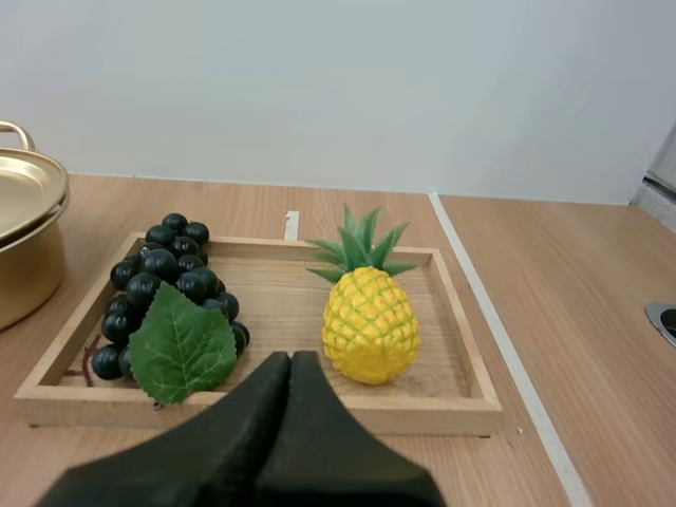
(1) What's the z-distance of the point at (323, 430) from the camera?
Solution: Approximately 7.0 cm
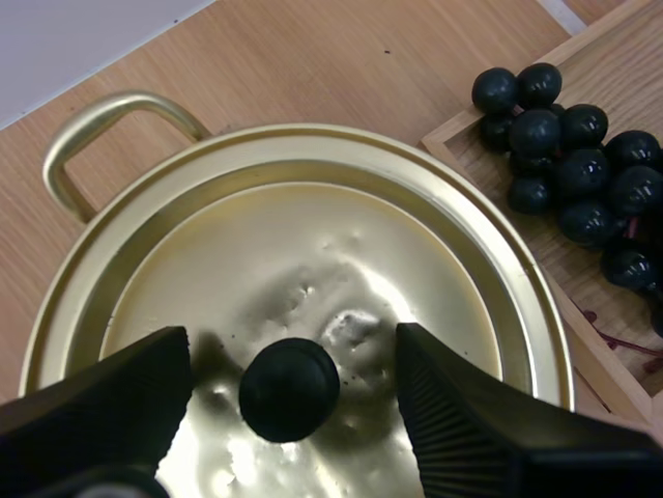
(2) What's the z-distance of the point at (582, 75) from the camera?
Solution: Approximately 22.0 cm
